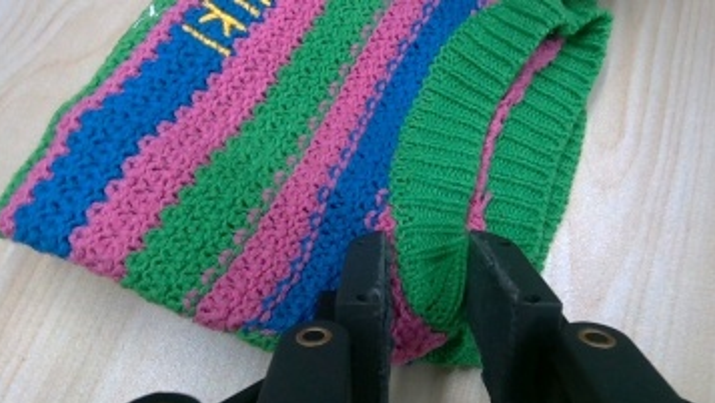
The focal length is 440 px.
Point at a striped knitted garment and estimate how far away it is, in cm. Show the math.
Location: (279, 127)
Edge pixels: (13, 182), (569, 182)
Size in the image = 569 − 13 = 556 px
Actual size ≈ 13.4 cm
Depth = focal length × actual size ÷ size in the image = 440 × 13.4 ÷ 556 = 10.6 cm
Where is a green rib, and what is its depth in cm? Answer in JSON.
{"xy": [135, 35], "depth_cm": 10.1}
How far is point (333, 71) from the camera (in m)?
0.111
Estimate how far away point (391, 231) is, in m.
0.098
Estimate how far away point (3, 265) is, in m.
0.121
